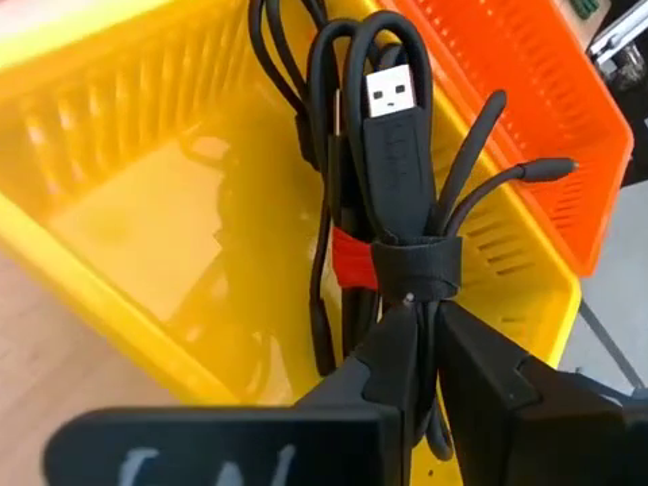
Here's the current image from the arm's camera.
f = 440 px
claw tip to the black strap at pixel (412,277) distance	2 cm.
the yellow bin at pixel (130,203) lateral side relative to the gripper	Left.
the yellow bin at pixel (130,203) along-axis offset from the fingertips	4 cm.
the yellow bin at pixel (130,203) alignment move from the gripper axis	Left by 9 cm, up by 2 cm.
